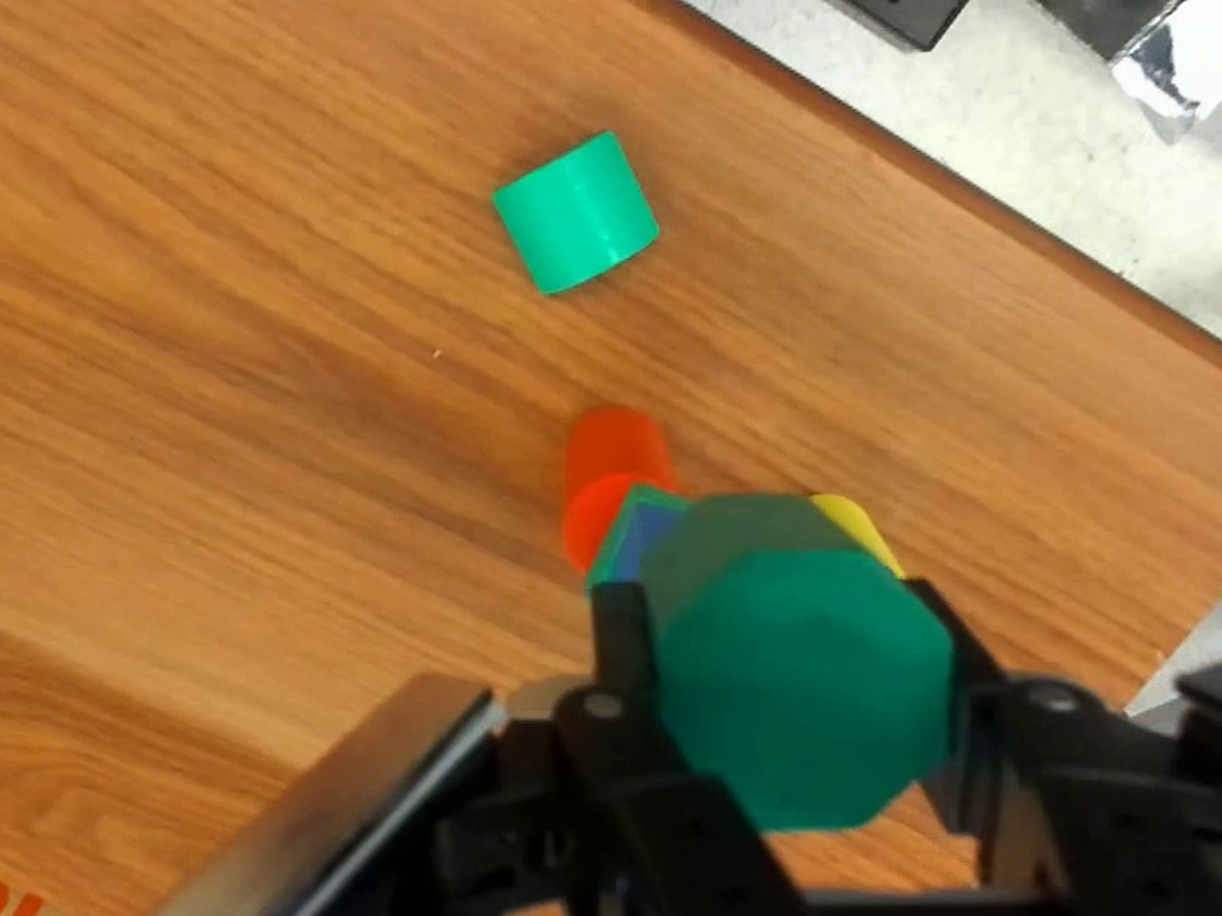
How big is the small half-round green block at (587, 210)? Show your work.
Actual size ≈ 3.6 cm
Opposite edges: (516, 249), (637, 184)
Size in the image = √((637 - 516)² + (249 - 184)²) = 137 px
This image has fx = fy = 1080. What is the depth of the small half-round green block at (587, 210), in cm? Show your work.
Depth = focal length · actual size / size in the image = 1080 · 3.6 / 137 = 28.4 cm
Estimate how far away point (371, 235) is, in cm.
30.3
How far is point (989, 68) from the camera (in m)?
1.021
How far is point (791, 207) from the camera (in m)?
0.301
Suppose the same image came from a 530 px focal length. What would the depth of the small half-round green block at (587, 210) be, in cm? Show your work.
Depth = focal length · actual size / size in the image = 530 · 3.6 / 137 = 13.9 cm
